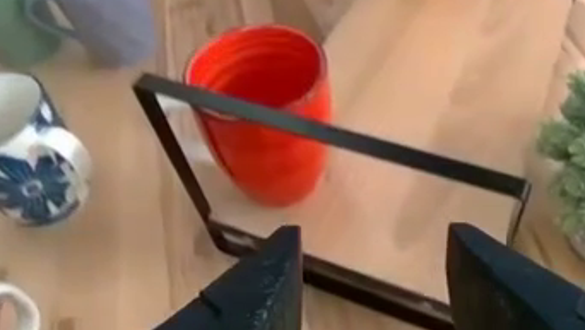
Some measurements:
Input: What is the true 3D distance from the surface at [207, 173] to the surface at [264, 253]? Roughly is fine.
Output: 0.31m.
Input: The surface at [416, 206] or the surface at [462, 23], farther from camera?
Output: The surface at [462, 23].
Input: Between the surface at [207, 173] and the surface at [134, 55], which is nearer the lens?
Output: The surface at [207, 173].
